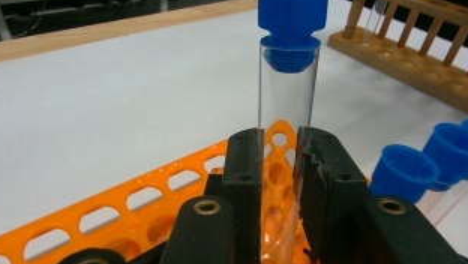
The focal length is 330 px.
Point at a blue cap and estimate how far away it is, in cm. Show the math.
Location: (404, 176)
Edge pixels: (378, 164), (428, 187)
Apparent span = √((428 − 378)² + (187 − 164)²) = 55 px
Real span ≈ 1.4 cm
Distance from the camera = focal length × real span / apparent span = 330 × 1.4 / 55 = 8.4 cm
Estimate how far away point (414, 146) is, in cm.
29.2
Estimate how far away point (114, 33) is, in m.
0.450
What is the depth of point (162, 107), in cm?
30.2
